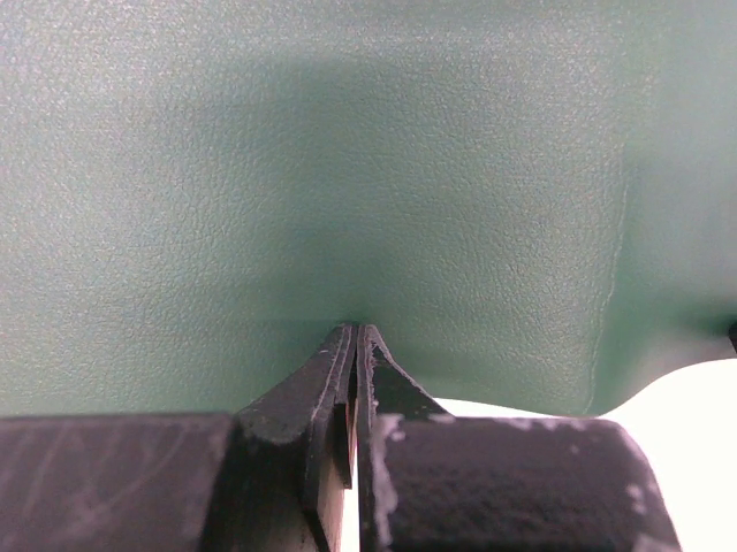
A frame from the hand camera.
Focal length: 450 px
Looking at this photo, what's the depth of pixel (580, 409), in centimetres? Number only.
18.0
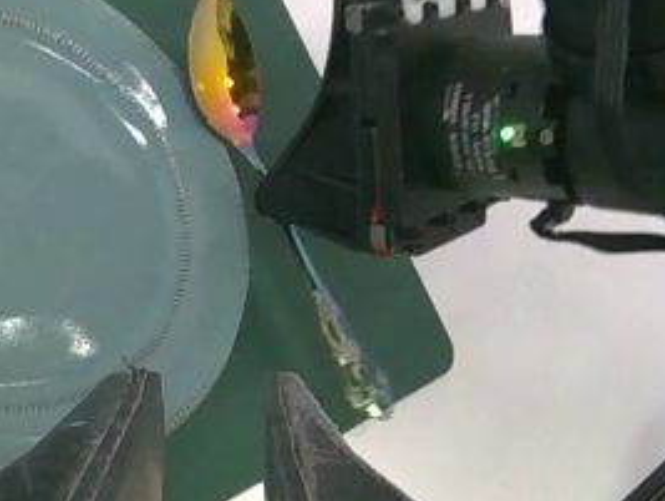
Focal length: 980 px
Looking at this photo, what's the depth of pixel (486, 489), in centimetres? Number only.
50.0
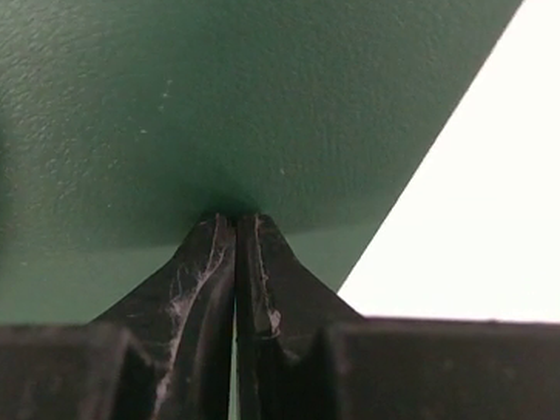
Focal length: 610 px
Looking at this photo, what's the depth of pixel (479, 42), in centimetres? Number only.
12.4
